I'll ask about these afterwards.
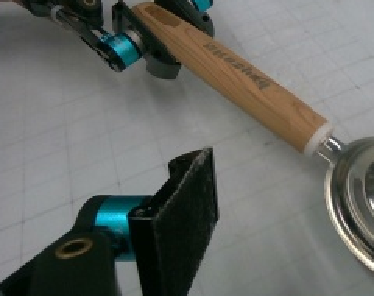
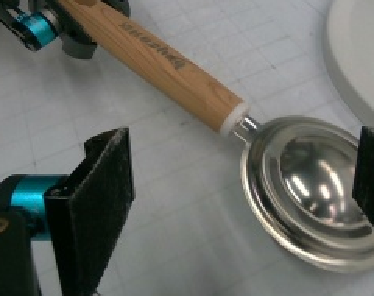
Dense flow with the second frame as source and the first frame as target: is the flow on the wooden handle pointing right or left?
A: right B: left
A
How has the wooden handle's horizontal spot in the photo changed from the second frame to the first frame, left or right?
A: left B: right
B
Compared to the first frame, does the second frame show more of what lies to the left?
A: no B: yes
A
